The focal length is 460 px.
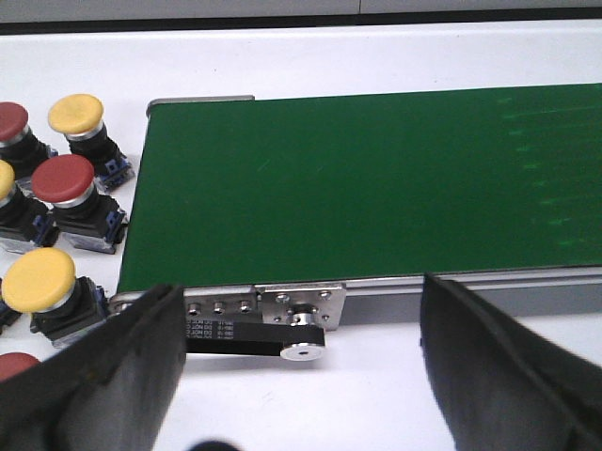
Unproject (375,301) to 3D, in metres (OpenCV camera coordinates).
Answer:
(0.051, 0.065, 0.320)

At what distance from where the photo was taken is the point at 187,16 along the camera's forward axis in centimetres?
50.2

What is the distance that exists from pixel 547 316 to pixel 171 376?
0.309m

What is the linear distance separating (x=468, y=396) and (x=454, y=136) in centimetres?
26.3

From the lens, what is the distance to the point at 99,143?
35.0cm

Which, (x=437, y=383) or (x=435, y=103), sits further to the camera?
(x=435, y=103)

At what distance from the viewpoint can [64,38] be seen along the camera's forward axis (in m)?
0.498

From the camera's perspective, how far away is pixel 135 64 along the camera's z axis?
18.62 inches

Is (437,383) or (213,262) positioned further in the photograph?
(213,262)

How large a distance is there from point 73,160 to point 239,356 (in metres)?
0.170

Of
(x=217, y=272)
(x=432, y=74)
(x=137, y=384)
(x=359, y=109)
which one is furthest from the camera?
(x=432, y=74)

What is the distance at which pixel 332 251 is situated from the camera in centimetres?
27.7

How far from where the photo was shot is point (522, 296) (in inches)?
11.67

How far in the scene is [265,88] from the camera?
454 millimetres

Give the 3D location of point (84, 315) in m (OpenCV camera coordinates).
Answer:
(-0.135, 0.067, 0.290)

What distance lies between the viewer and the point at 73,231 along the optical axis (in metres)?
0.332

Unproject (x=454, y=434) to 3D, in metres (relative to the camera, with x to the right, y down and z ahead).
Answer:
(0.032, 0.048, 0.098)

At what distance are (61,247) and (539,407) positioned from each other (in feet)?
1.184

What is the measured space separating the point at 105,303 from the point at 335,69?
12.03 inches

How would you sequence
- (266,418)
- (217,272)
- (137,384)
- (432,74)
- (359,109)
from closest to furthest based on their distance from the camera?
(137,384) < (217,272) < (266,418) < (359,109) < (432,74)

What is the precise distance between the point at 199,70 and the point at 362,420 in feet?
1.154

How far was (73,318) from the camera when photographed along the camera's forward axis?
0.286m

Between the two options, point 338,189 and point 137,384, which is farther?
point 338,189
